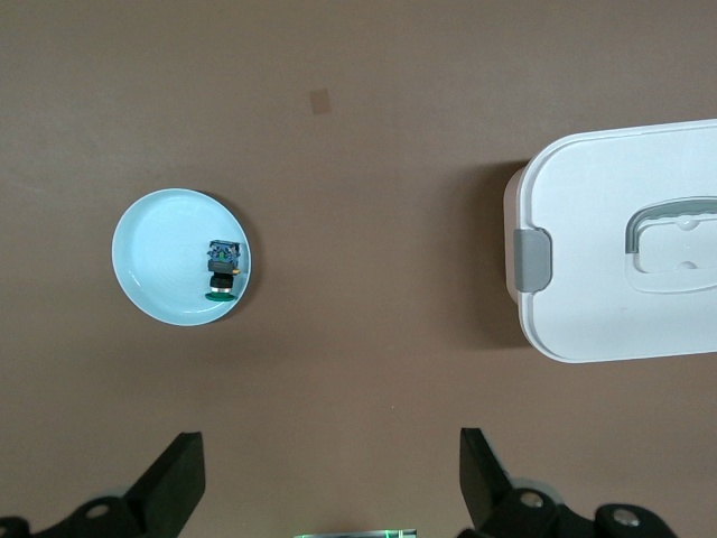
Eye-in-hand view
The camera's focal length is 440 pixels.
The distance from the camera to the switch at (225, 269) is 56.4 centimetres.
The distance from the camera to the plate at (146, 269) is 59.2 centimetres.
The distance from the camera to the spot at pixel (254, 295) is 60.2 centimetres.
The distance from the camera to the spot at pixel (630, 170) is 41.6 centimetres.
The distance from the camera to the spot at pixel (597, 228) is 42.7 centimetres.
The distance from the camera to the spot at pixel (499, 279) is 59.7 centimetres.
